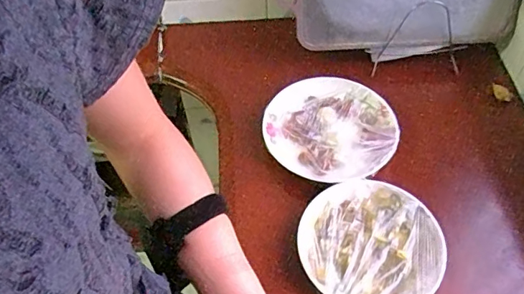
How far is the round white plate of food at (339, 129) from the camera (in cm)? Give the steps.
Endpoints: (262, 129), (399, 129)
True size: about 20.2 cm
Size in pixels = 399 - 262 = 137 px
Focal length: about 470 px
Distance = focal length * true size / size in pixels = 470 * 20.2 / 137 = 69.3 cm
